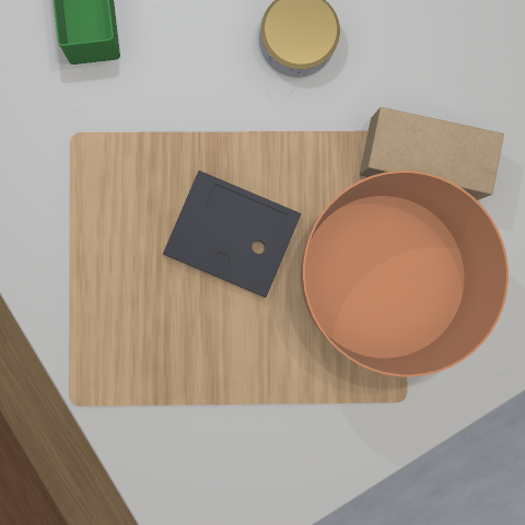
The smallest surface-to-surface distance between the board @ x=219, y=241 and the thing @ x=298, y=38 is 0.136m.
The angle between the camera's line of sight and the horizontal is 85 deg.
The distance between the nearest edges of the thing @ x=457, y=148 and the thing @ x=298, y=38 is 0.077m.
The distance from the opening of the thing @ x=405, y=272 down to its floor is 0.090m.
